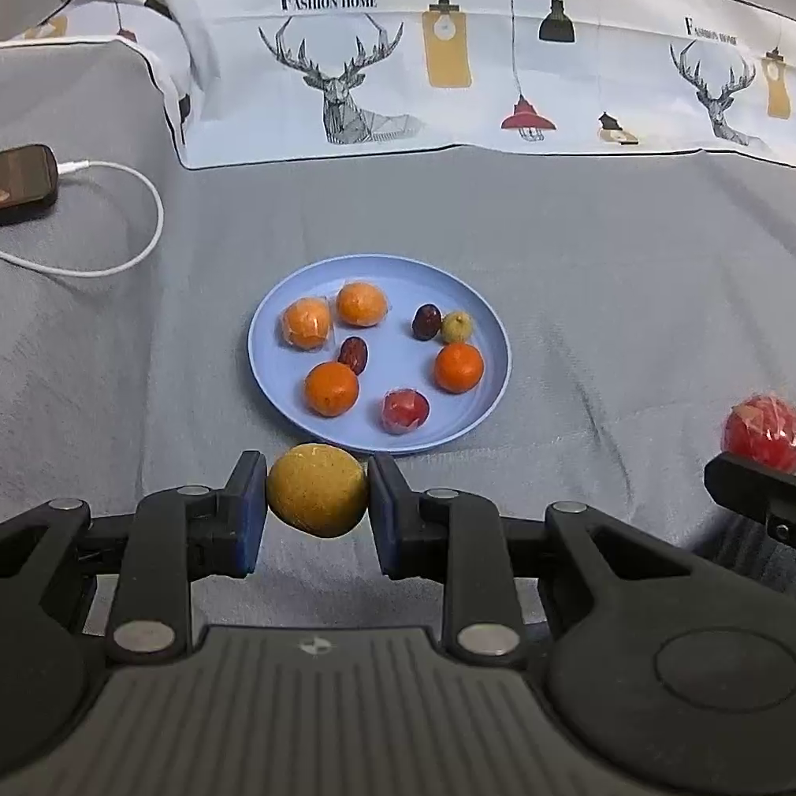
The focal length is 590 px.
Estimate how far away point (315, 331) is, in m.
0.445
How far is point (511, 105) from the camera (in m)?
0.730
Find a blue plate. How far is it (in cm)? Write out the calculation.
Location: (400, 362)
Edge pixels: (248, 344), (510, 362)
Apparent size = sqrt((510 - 248)^2 + (362 - 344)^2) = 263 px
Real size: about 20.0 cm
Distance = focal length * real size / apparent size = 590 * 20.0 / 263 = 44.9 cm
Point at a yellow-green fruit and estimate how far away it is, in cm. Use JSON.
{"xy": [318, 486], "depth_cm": 12.9}
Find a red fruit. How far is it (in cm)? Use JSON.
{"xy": [764, 429], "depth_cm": 14.5}
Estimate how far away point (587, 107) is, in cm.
74.0
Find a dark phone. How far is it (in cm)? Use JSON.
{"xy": [2, 187], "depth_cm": 33.4}
